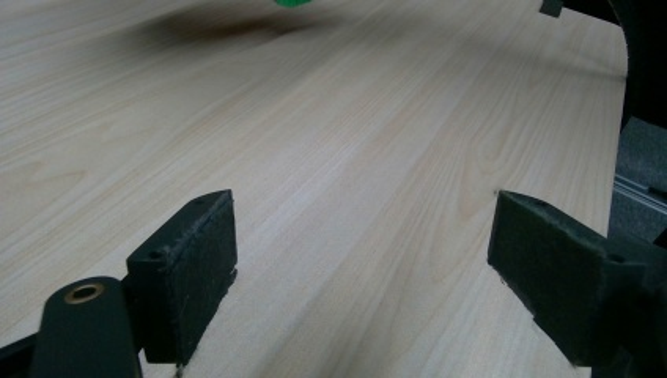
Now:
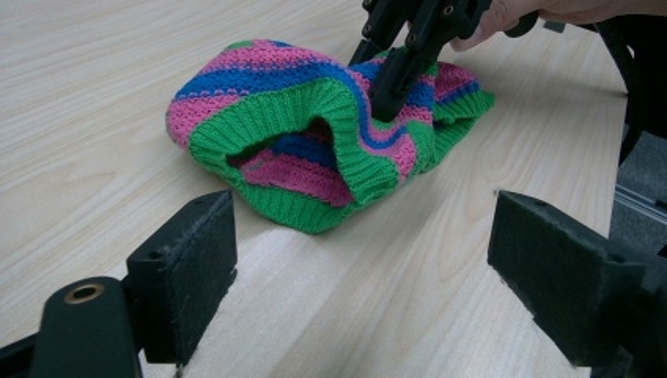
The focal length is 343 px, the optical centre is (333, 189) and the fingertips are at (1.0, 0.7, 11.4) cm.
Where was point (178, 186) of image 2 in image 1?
[153, 185]
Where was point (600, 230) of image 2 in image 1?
[599, 229]
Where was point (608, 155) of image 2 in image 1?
[606, 145]
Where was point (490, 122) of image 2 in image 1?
[484, 111]
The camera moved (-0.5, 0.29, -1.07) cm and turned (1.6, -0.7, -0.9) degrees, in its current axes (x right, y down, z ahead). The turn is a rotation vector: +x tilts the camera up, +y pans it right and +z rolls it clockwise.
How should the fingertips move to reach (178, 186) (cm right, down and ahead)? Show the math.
Match in image 1: (153, 185)
Lens distortion: small
Without the rotation = (153, 185) rotated by (-1.6, 0.7, 0.9) degrees = (158, 192)
Parallax in x = 158 - 178 = -20 px
Pixels from centre = 158 - 333 = -175 px
Depth = (focal length · move right - pixels from centre · move ahead) / parallax = (343 · (-0.5) - (-175) · (-1.07)) / (-20) = (-171.5 - 187.25) / (-20) = -358.75 / (-20) = 17.9 cm
Right of the camera = (x - centre x) · depth / focal length = (178 - 333) · 17.9 / 343 = -8.1 cm
Down from the camera = (y - centre y) · depth / focal length = (186 - 189) · 17.9 / 343 = -0.2 cm
From the fingertips = (right, down, depth) - fingertips = (-8.1, -0.2, 17.9) - (1.0, 0.7, 11.4) = (-9.1, -0.9, 6.5) cm
Would closing now pinch that exact spot? no
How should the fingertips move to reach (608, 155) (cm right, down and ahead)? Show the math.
Match in image 1: (606, 145)
Lens distortion: small
Without the rotation = (606, 145) rotated by (-1.6, 0.7, 0.9) degrees = (613, 159)
Parallax in x = 613 - 608 = 5 px, too small to triangulate
Depth by eye ≈ 23.7 cm
Right of the camera ≈ 19.2 cm
Down from the camera ≈ -2.4 cm
From the fingertips = (right, down, depth) - fingertips = (19.2, -2.4, 23.7) - (1.0, 0.7, 11.4) = (18.2, -3.1, 12.3) cm
Would closing now pinch that exact spot? no
